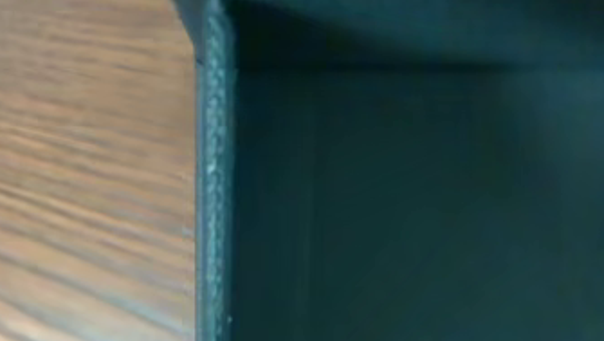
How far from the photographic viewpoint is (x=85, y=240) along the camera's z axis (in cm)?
22.1

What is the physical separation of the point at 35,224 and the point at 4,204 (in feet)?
0.057

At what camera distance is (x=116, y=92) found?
0.233 metres

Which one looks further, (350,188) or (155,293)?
(155,293)

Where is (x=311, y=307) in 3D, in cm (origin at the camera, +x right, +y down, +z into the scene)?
(0.2, 4.2, 18.0)

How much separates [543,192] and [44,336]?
0.183 meters

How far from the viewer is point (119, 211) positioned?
0.729 feet

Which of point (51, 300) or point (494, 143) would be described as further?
point (51, 300)

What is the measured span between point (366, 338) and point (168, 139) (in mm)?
106

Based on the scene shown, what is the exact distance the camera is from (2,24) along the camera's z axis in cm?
24.6

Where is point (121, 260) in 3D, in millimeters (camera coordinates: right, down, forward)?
(-70, 35, 218)

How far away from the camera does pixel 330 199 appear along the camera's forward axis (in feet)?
0.597

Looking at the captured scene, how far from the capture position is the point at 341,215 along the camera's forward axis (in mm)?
182

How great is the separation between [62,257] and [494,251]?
0.156 meters

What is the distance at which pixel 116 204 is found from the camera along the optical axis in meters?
0.223

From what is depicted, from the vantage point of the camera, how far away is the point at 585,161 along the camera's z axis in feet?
0.603

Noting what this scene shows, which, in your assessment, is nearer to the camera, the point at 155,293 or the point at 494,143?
the point at 494,143

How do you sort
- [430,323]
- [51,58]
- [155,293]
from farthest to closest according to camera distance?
[51,58] > [155,293] > [430,323]

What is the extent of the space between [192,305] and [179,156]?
5.8cm

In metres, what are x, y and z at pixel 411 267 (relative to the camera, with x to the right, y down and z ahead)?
(0.032, 0.030, 0.181)

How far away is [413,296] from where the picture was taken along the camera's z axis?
18.1cm

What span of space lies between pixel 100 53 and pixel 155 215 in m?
0.074

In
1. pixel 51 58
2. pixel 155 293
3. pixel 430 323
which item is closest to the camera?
pixel 430 323
